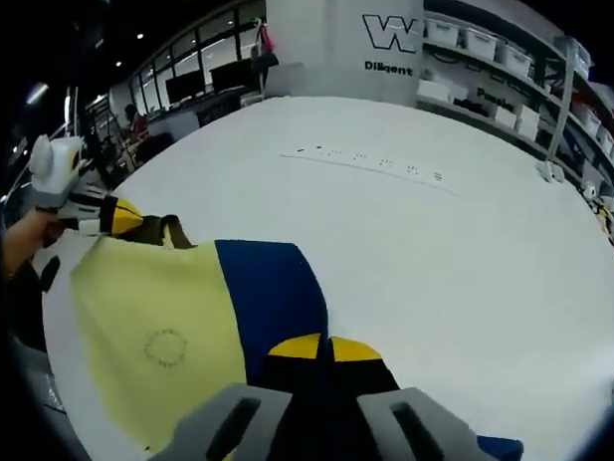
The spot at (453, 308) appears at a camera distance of 13.4 centimeters.
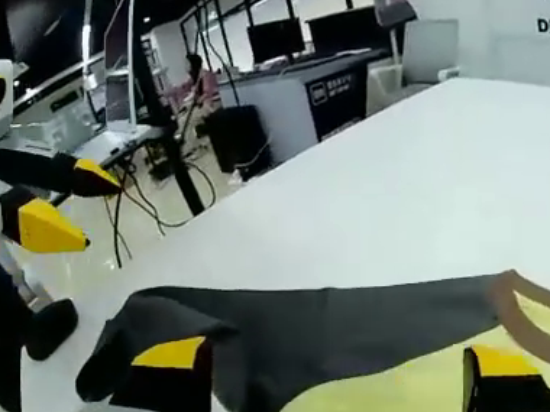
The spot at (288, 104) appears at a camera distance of 200.8 centimeters.
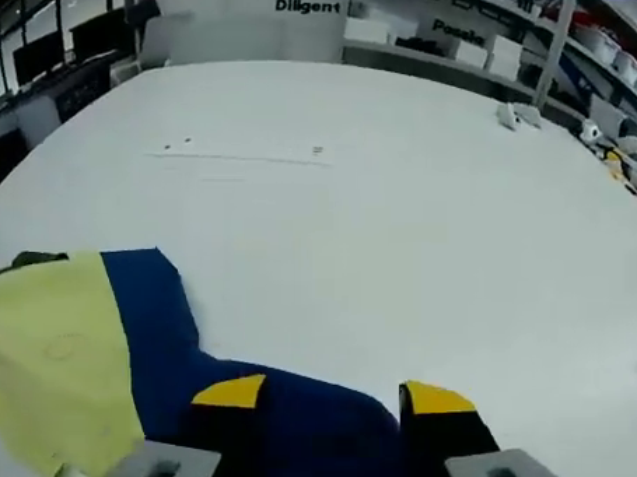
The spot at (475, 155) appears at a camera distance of 43.9 centimeters.
